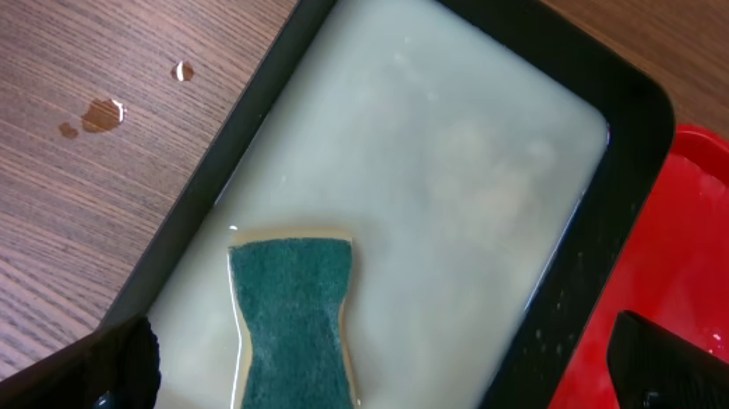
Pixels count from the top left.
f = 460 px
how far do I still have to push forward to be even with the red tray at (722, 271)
0.147 m
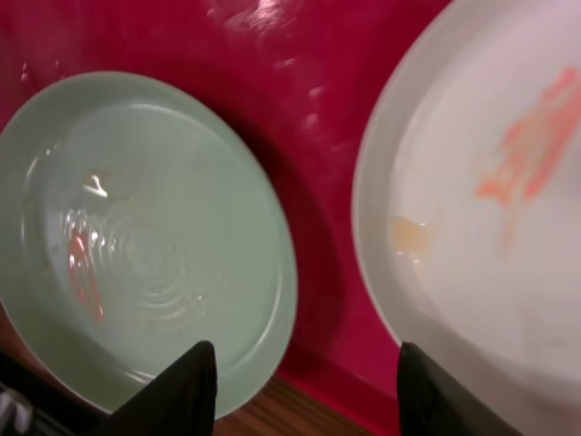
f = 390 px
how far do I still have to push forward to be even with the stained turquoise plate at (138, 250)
0.123 m
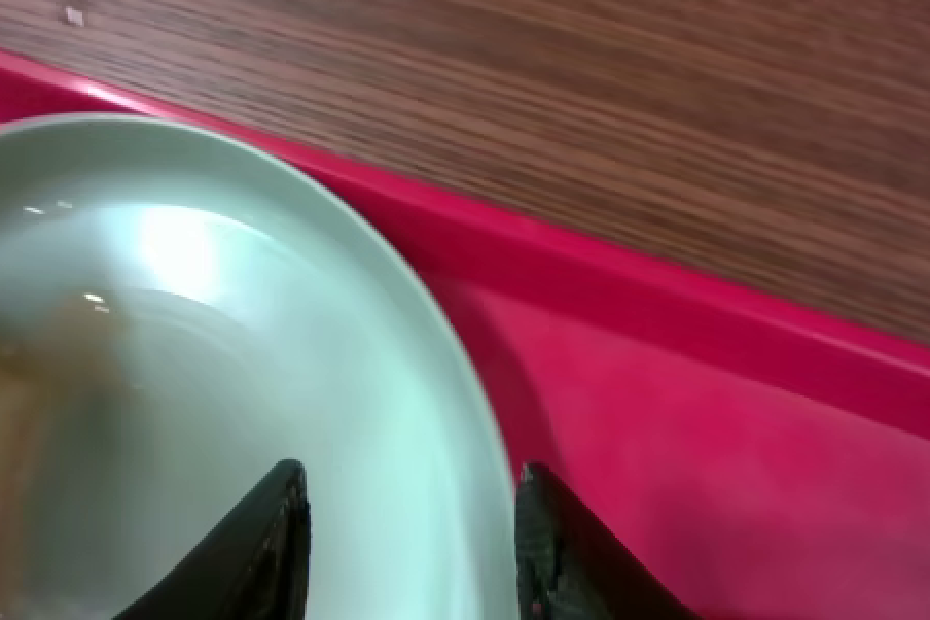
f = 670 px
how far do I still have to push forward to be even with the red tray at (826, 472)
0.030 m
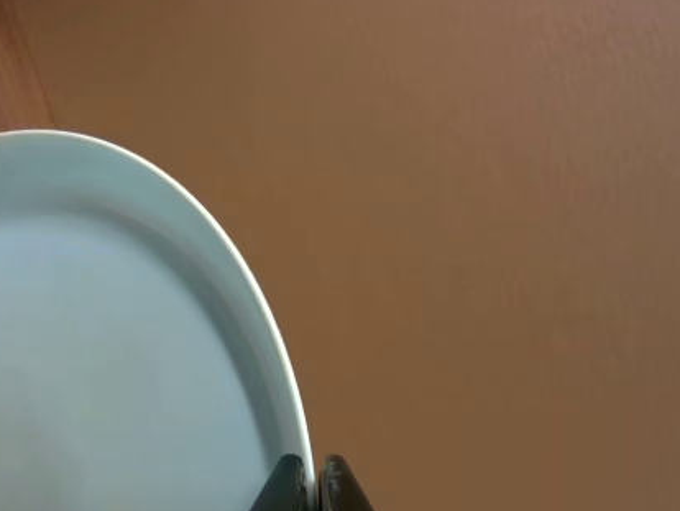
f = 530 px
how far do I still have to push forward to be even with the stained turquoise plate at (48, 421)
0.040 m
